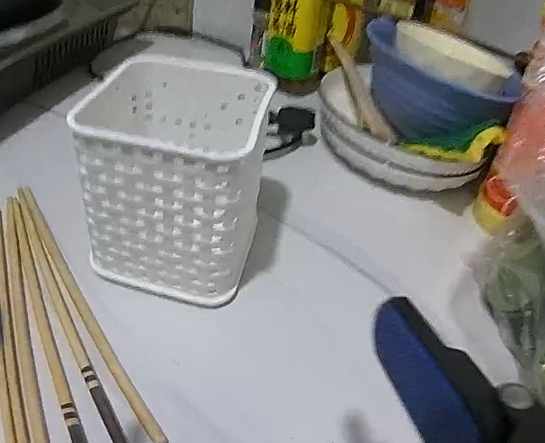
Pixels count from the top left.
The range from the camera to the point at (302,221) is 36 cm.
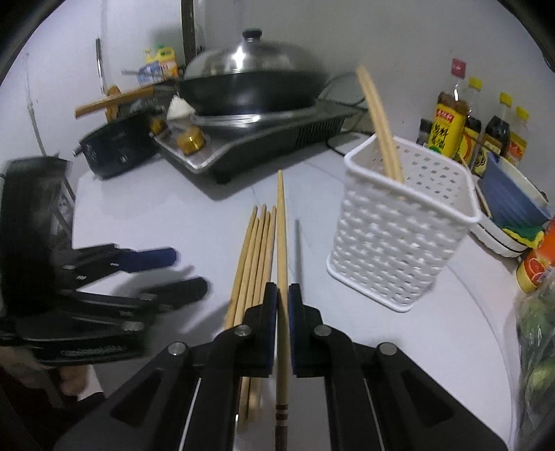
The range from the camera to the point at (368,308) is 17 cm.
